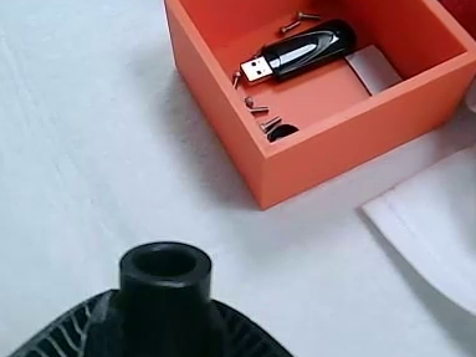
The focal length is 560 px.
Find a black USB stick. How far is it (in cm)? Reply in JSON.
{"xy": [301, 51], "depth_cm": 28.2}
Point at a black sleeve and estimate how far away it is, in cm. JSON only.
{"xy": [164, 331], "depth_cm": 12.6}
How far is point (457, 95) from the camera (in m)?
0.250
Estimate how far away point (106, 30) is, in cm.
32.1
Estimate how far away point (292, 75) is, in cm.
28.4
